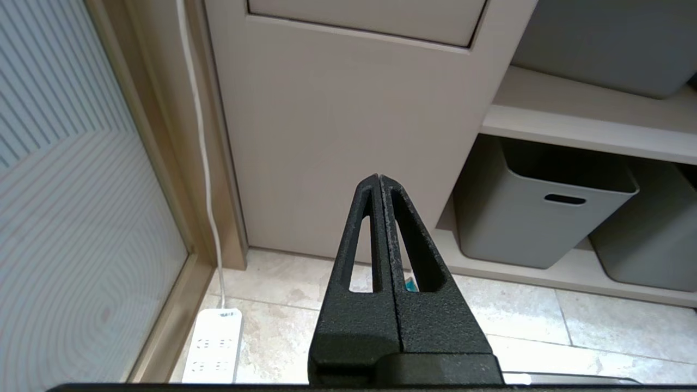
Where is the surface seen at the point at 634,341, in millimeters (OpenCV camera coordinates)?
(666, 330, 820)

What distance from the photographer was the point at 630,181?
683 mm

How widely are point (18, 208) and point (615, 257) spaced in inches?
43.40

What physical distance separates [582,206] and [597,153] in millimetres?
176

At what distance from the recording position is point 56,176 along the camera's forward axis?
371mm

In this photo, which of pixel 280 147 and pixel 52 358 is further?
pixel 280 147

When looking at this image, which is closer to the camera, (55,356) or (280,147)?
(55,356)

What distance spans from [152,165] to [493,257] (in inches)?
29.61

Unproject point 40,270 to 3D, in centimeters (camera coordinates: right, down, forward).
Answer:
(-32.0, 7.4, 37.1)

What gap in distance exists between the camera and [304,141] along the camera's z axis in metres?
0.608

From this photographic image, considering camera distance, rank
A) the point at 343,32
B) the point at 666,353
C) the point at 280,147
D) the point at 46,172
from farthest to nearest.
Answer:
the point at 666,353 → the point at 280,147 → the point at 343,32 → the point at 46,172

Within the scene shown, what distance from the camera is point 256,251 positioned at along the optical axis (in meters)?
0.889

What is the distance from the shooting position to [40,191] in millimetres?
355

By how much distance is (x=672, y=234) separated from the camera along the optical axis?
724mm

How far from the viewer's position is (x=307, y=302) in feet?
2.673

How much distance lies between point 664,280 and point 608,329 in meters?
0.183

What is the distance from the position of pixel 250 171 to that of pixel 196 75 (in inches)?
8.93

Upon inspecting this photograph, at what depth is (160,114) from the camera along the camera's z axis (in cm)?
51.2

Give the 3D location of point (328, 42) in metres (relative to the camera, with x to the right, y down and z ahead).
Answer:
(-0.025, -0.210, 0.476)

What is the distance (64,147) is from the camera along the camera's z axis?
14.70 inches

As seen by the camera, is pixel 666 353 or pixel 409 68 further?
pixel 666 353

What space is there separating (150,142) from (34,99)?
0.583 ft

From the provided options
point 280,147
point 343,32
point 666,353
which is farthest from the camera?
point 666,353
